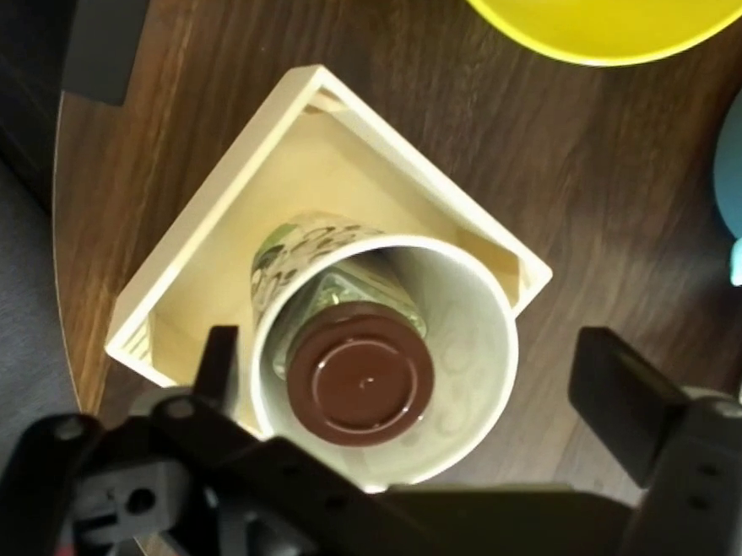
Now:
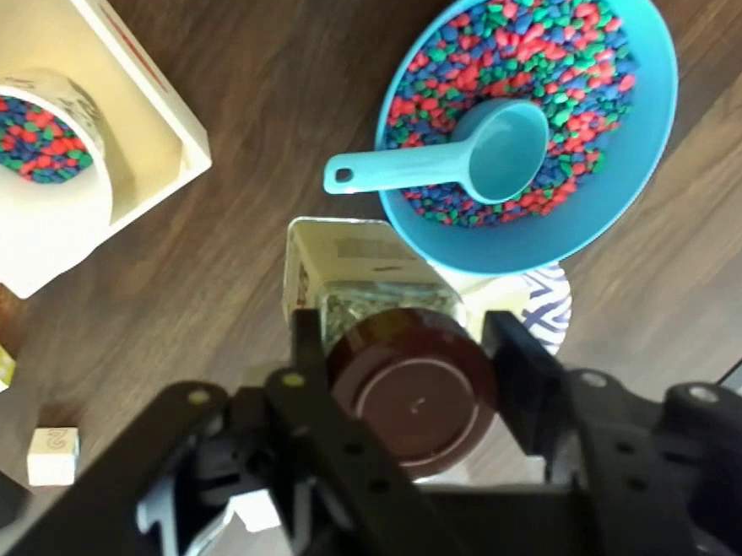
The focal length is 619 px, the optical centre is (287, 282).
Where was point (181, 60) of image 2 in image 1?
[474, 180]
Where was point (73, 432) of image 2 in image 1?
out of view
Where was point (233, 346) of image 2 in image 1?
hidden
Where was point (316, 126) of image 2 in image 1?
[627, 212]
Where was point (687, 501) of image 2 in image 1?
on the gripper
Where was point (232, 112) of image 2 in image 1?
[534, 222]
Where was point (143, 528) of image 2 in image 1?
on the gripper
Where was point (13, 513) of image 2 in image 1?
out of view
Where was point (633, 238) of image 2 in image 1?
out of view
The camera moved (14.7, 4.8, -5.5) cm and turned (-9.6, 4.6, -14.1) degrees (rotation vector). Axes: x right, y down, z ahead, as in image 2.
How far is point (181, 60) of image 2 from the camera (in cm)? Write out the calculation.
In image 1: (474, 180)
Lens distortion: small
With the camera's turn undone = (474, 180) rotated by (9.6, -4.6, 14.1) degrees = (459, 118)
Parallax in x = 459 - 181 = 278 px
Pixels from centre = 459 - 287 = 172 px
Depth = (focal length * move right - pixels from centre * move ahead) / parallax = (619 * 14.7 - 172 * (-5.5)) / 278 = (9099.3 - (-946)) / 278 = 10045.3 / 278 = 36.1 cm
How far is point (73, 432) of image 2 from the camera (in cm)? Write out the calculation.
In image 1: out of view, so can't triangulate
Estimated depth ~ 47.4 cm
